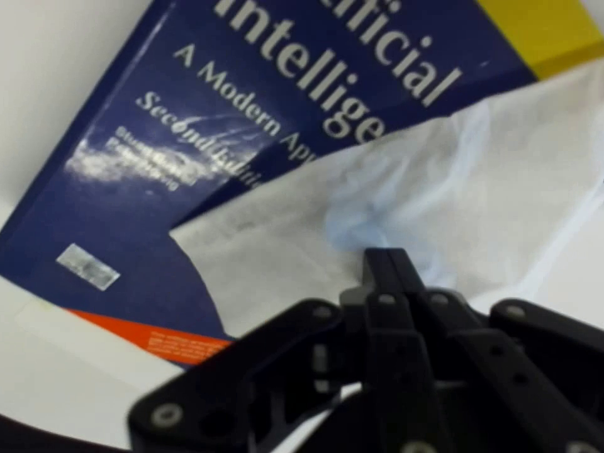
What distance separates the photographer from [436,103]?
173 millimetres

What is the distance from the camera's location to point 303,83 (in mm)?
168

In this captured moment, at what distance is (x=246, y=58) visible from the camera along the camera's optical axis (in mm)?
163

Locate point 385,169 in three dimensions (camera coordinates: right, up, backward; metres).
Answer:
(0.032, 0.022, -0.177)

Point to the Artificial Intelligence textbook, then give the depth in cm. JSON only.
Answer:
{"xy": [233, 157], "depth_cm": 18.2}

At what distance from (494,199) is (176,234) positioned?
0.434ft

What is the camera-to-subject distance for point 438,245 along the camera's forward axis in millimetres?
185

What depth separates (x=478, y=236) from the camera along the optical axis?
18.7 centimetres

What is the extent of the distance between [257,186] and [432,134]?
0.234ft

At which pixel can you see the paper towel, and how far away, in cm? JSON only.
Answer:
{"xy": [429, 202], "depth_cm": 17.9}

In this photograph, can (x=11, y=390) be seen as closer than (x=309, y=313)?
No

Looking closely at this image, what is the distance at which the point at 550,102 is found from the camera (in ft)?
0.567

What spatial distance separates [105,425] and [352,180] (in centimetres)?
27.4

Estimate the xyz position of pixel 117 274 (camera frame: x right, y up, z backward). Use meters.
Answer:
(-0.084, -0.022, -0.211)

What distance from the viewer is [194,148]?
0.180 metres

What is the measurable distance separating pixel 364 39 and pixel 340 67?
12 millimetres

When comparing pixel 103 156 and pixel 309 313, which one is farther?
pixel 103 156

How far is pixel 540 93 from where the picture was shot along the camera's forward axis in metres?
0.172

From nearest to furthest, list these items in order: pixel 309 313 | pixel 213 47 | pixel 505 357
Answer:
pixel 505 357 < pixel 309 313 < pixel 213 47
